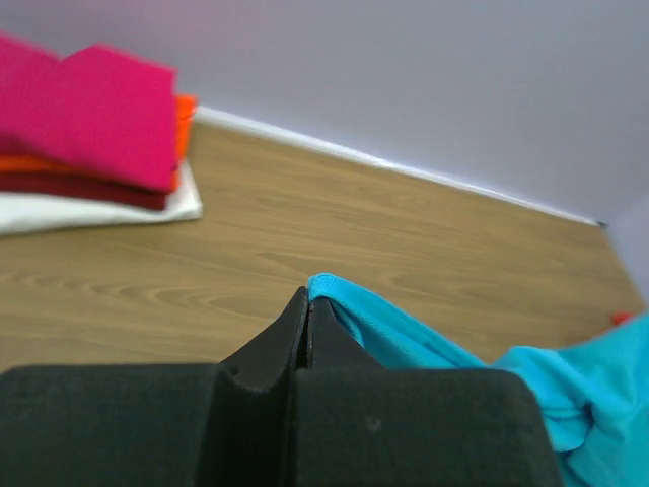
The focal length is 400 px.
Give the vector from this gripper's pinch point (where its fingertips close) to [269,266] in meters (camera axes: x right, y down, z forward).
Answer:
(-0.066, 0.004, 0.348)

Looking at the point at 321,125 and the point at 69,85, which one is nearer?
the point at 69,85

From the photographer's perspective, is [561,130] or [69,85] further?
[561,130]

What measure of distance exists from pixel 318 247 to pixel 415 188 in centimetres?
25.4

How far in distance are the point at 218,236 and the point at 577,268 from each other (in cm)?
65.5

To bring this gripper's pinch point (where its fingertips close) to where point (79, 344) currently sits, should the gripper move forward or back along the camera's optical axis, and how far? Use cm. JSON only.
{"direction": "forward", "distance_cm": 22.0}

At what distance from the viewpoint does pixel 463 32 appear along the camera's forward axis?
548 mm

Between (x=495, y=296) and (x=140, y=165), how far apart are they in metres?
0.522

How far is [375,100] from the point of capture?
0.627 m

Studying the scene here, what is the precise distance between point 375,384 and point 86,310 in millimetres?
433

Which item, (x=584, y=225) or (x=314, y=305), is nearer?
(x=314, y=305)

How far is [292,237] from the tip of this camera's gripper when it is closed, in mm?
391

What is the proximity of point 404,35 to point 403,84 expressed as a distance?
74 millimetres

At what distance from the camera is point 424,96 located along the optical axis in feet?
2.047

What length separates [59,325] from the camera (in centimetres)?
37.3

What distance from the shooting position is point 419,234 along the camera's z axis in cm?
63.4

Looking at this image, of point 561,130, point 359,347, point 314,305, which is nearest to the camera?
point 359,347

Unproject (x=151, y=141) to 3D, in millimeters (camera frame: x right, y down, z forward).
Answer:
(-193, -117, 434)

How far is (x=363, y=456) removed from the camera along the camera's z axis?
0.030 meters

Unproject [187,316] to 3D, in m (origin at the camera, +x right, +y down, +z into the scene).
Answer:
(-0.149, 0.072, 0.422)

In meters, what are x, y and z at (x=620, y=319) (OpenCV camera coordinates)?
(0.511, 0.123, 0.684)

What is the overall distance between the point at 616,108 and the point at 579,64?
0.121m

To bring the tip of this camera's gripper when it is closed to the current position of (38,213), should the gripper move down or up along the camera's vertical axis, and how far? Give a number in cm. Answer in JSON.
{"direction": "up", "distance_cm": 5.4}

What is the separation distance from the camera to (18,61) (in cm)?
42.1

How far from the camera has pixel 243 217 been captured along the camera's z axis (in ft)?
1.733

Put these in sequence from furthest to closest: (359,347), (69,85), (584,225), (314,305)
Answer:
(584,225), (69,85), (314,305), (359,347)

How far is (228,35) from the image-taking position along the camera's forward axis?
544mm
